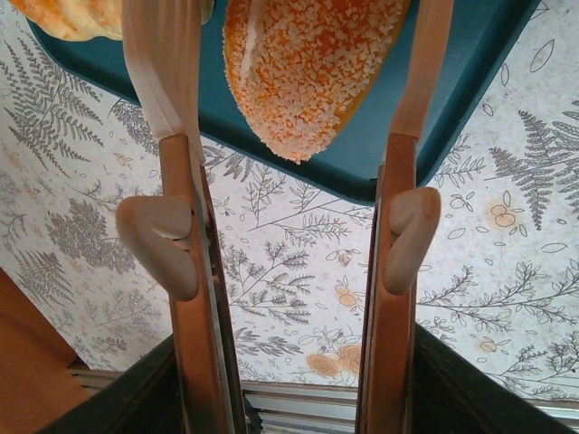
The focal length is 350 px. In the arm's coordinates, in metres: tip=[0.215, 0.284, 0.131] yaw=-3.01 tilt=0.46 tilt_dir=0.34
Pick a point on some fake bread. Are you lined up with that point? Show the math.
Fake bread: at (308, 73)
Where the gripper would land: (298, 338)
Offset right in the picture ≈ -0.025 m, ignoring height (the point only appears right of the landing spot because of the viewpoint)
Offset up in the picture ≈ 0.056 m
Picture right, in the arm's axes = (cos(yaw), sin(yaw)) = (cos(-3.01), sin(-3.01)) = (-0.991, -0.131)
Picture up, in the arm's axes = (-sin(yaw), cos(yaw)) = (0.131, -0.991)
Move = offset right × picture right + offset up × picture up = -0.025 × (-0.991, -0.131) + 0.056 × (0.131, -0.991) = (0.032, -0.052) m
New position = tip + move = (0.215, 0.284) + (0.032, -0.052) = (0.247, 0.232) m
Distance to move = √(0.032² + (-0.052)²) = 0.061 m
Lined up (within 0.02 m)? 0.061 ≥ 0.02, so no
